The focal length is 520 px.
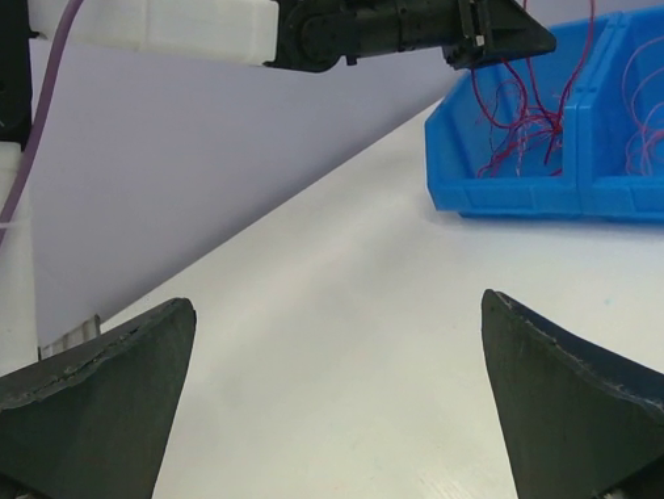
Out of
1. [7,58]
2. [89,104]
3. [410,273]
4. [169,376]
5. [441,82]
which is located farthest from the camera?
[441,82]

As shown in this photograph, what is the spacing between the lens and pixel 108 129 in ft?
2.168

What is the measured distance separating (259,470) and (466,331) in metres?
0.205

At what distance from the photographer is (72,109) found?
0.636 meters

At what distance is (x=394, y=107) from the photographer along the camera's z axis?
2.702ft

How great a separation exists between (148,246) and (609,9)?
0.680m

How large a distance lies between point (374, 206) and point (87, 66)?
0.387m

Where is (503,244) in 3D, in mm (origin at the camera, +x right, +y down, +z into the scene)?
(169, -5, 504)

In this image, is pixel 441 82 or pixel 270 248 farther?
pixel 441 82

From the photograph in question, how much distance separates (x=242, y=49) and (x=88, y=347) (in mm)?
365

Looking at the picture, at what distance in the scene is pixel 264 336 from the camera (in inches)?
21.76

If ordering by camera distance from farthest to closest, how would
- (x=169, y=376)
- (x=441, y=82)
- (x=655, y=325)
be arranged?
(x=441, y=82), (x=655, y=325), (x=169, y=376)

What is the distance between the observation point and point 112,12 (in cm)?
36.8

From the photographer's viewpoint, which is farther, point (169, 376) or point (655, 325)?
point (655, 325)

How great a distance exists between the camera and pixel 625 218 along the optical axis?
0.450 m

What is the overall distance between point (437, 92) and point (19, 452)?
855 millimetres

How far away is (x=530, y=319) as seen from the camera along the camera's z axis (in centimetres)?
11.5

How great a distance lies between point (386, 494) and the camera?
360mm

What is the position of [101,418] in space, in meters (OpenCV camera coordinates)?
(-0.042, 0.031, 0.096)

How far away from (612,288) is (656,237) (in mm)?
69

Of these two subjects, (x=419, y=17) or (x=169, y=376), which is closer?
(x=169, y=376)

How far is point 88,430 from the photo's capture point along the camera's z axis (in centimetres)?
9.2

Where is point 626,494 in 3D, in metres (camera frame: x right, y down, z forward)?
(0.040, 0.034, 0.069)
